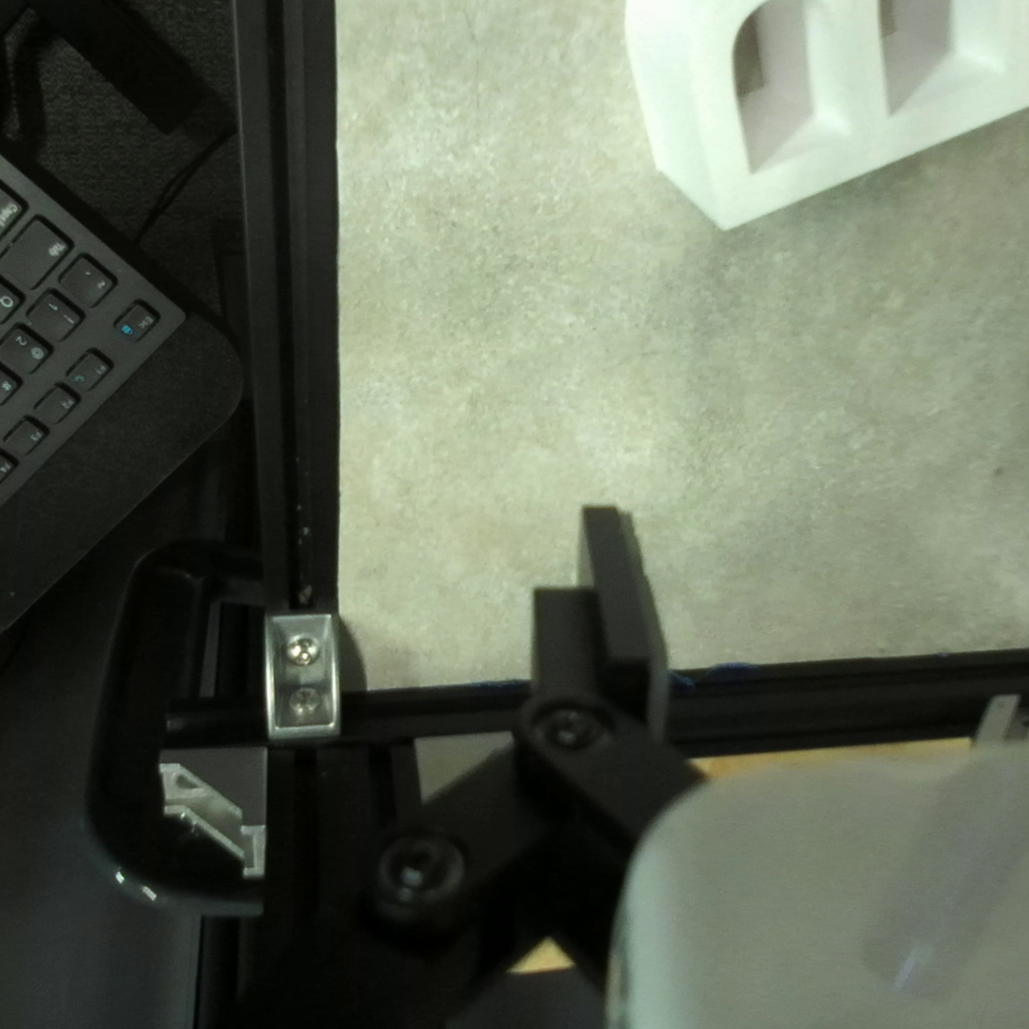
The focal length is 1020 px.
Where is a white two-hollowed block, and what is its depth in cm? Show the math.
Pixel: (797, 90)
Opposite edges: (644, 114), (1007, 114)
Span in the image = 1007 − 644 = 363 px
Actual span ≈ 6.7 cm
Depth = focal length × actual span / span in the image = 1020 × 6.7 / 363 = 18.8 cm
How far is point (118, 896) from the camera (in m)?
0.685
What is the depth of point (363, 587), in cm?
27.7
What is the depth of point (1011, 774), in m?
0.079
